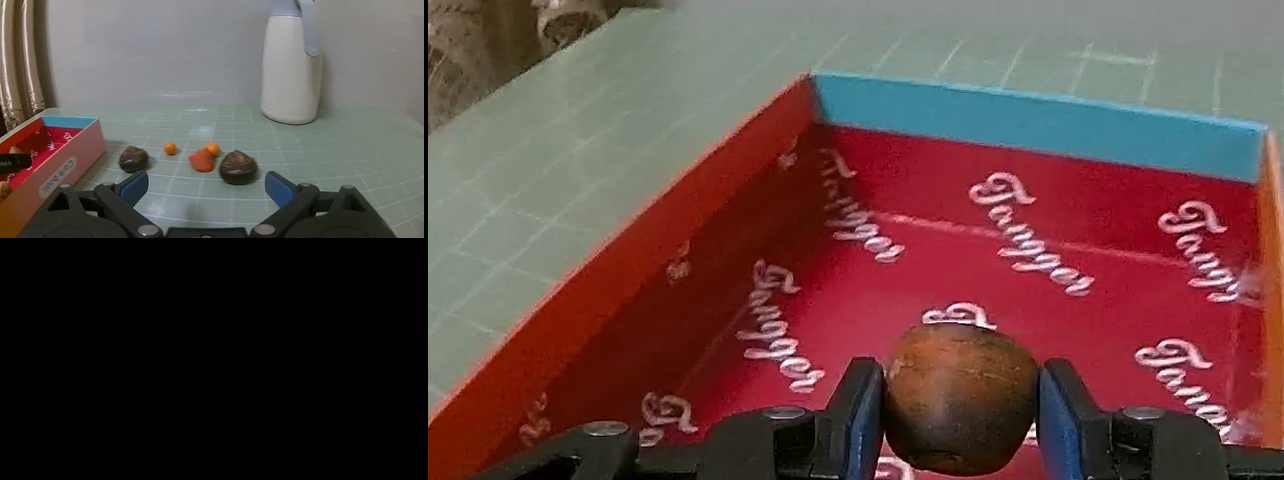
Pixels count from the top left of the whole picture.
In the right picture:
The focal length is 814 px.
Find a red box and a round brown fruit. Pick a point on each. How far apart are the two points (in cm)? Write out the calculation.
Red box: at (1277, 260), depth ≈ 19.2 cm
Round brown fruit: at (960, 400), depth ≈ 13.1 cm
Difference across the image ≈ 8.1 cm
Depth difference = 19.2 − 13.1 = 6.1 cm
Distance = √(difference across the image² + depth difference²) = √(8.1² + 6.1²) = 10.1 cm
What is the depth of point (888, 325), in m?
0.253
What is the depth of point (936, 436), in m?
0.131
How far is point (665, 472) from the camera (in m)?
0.089
